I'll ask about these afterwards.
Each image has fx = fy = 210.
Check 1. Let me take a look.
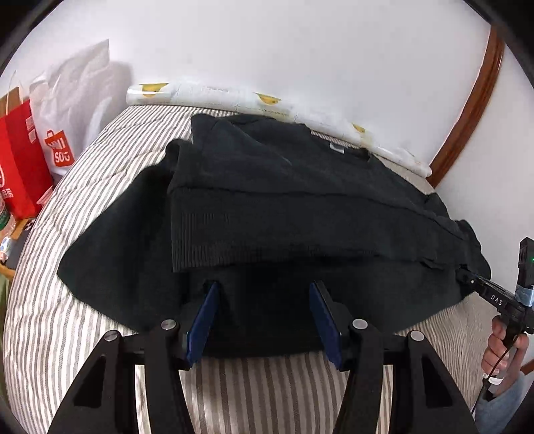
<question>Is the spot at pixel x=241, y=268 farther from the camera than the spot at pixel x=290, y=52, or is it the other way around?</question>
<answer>the spot at pixel x=290, y=52</answer>
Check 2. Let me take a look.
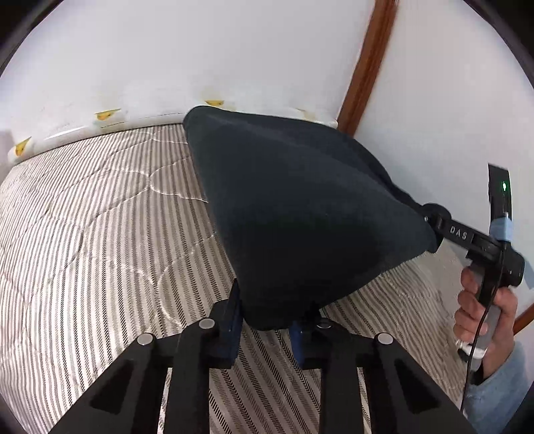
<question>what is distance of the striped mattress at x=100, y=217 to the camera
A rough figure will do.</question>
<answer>about 158 mm</answer>
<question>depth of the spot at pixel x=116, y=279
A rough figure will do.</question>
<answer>about 125 mm</answer>
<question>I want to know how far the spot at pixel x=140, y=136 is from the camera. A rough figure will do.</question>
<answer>about 290 mm</answer>
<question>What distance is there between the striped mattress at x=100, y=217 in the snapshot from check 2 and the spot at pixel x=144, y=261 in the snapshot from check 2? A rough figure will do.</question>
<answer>about 82 mm</answer>
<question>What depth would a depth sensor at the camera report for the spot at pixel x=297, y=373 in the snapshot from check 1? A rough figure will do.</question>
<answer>about 111 mm</answer>
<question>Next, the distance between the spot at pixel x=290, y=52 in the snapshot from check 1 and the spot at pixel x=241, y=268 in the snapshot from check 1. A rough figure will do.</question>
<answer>about 452 mm</answer>
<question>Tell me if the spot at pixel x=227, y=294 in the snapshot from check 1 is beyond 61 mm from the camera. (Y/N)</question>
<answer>Y</answer>
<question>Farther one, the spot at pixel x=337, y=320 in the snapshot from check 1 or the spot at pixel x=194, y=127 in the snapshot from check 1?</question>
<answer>the spot at pixel x=194, y=127 in the snapshot from check 1</answer>
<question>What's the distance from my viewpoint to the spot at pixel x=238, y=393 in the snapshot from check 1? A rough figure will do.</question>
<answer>about 95 mm</answer>
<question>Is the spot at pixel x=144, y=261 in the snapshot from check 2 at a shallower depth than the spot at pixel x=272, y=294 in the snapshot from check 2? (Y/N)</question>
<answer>N</answer>
